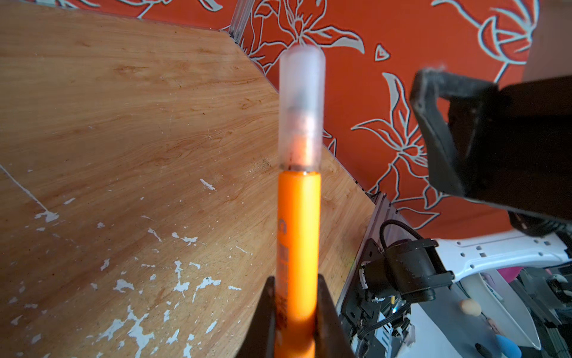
**Question:** Which one's nearer, pixel x=128, y=56 or the orange pen at x=298, y=242? Answer in a sentence.
**Answer:** Between pixel x=128, y=56 and the orange pen at x=298, y=242, the one that comes first in depth is the orange pen at x=298, y=242.

**Question:** how far away is the translucent whitish pen cap at x=301, y=105 from the camera in this shot
Answer in cm. Answer in a sentence.
**Answer:** The translucent whitish pen cap at x=301, y=105 has a depth from the camera of 6.2 centimetres.

**Question:** Pick the nearer of pixel x=469, y=334 and pixel x=140, y=222. Answer in a sentence.
**Answer:** In the depth comparison of pixel x=469, y=334 and pixel x=140, y=222, the closer one is pixel x=140, y=222.

**Question:** how far away is the translucent whitish pen cap at x=301, y=105 from the orange pen at x=298, y=242
Answer in cm. Answer in a sentence.
**Answer:** A straight line from the orange pen at x=298, y=242 to the translucent whitish pen cap at x=301, y=105 would be 4.0 centimetres long.

